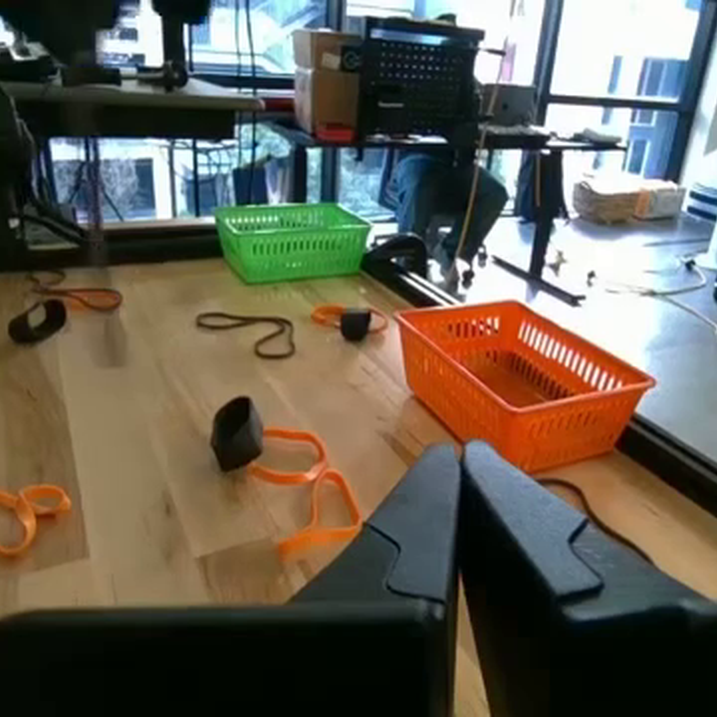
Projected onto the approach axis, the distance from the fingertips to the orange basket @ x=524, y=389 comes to 14 in.
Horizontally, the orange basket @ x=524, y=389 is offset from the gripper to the right.
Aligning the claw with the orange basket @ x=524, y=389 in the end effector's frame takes 3 in right and 5 in down.
